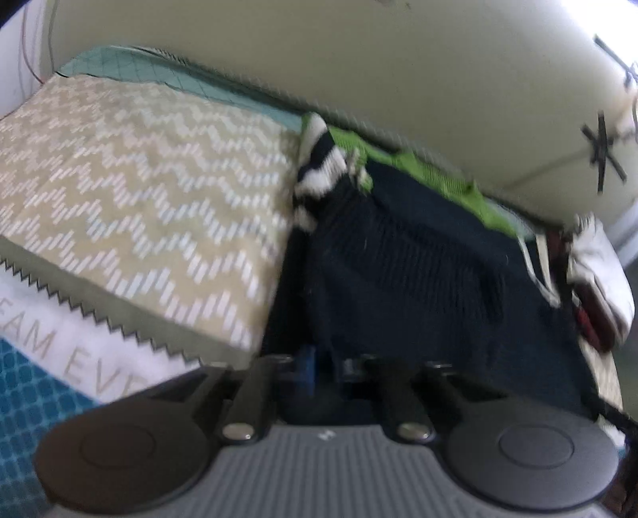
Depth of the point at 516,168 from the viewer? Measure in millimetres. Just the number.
414
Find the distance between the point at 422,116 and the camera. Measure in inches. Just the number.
14.7
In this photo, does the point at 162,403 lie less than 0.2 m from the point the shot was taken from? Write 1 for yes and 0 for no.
1
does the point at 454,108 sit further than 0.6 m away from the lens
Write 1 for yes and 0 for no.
0
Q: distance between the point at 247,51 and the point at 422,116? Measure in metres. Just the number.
0.275
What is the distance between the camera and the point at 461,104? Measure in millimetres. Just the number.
348
